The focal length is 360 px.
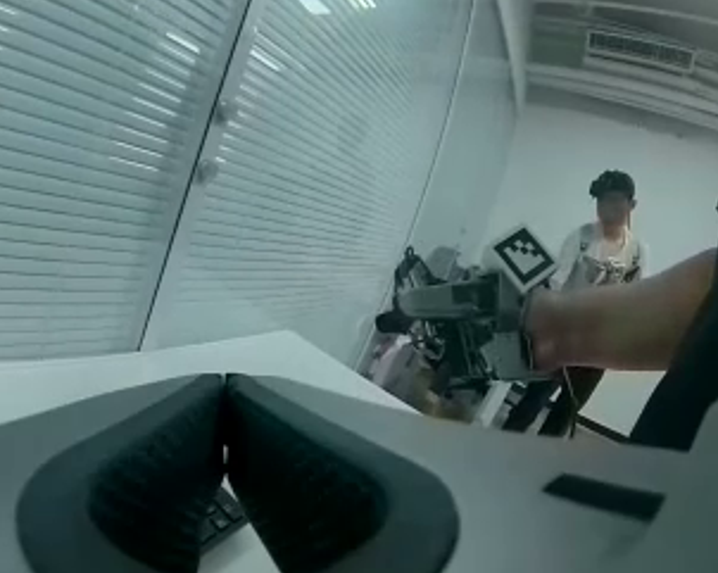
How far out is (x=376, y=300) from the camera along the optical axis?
5.471ft

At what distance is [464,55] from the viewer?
1.544 meters

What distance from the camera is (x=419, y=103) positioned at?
1.274 m

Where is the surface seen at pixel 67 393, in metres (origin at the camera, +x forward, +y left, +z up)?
(0.408, 0.398, -0.181)

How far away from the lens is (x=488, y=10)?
68.41 inches

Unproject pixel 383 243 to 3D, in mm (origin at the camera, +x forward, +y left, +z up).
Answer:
(1463, -101, 166)

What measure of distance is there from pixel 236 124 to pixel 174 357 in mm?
473

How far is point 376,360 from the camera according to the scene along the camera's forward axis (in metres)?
1.996

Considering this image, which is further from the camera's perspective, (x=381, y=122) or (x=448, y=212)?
(x=448, y=212)

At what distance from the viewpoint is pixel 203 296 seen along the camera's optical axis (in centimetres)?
69.9

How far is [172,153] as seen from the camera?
490 millimetres

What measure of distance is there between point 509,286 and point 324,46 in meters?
0.650

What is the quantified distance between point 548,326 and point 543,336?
0.011 m

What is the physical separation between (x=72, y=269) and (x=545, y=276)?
2.047 feet

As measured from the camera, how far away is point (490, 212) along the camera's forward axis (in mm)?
3711

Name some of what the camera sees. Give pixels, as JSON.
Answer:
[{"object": "keyboard", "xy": [215, 519]}]

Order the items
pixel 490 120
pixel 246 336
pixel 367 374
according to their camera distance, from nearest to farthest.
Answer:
pixel 246 336
pixel 367 374
pixel 490 120

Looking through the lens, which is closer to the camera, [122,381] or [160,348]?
[122,381]
